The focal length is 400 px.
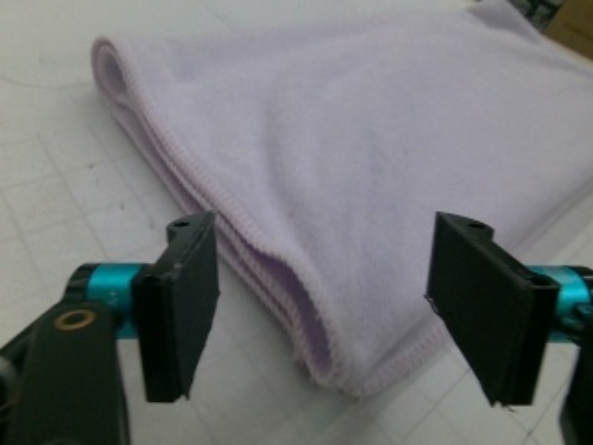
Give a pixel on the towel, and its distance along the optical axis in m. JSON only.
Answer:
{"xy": [356, 119], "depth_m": 0.208}

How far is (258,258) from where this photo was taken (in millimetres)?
124

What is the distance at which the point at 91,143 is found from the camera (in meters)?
0.166

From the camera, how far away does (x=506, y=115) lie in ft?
0.870

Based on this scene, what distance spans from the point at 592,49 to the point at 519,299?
9.462 feet

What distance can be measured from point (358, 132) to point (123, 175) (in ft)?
0.366

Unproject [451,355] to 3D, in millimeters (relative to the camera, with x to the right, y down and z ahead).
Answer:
(52, 45, 138)

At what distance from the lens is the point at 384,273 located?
0.453ft

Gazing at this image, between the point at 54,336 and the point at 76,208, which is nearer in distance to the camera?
the point at 54,336

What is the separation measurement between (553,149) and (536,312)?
22.2cm

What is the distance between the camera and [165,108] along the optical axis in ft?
0.552

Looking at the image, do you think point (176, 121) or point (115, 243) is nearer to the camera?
point (115, 243)

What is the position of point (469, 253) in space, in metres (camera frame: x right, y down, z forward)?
(0.037, 0.007, 0.087)

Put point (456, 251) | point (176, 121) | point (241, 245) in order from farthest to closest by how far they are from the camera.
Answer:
point (176, 121) → point (241, 245) → point (456, 251)

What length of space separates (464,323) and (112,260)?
10.8 cm

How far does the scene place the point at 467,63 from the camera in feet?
1.004

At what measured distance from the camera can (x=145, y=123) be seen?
16.0cm

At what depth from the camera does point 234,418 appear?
109mm
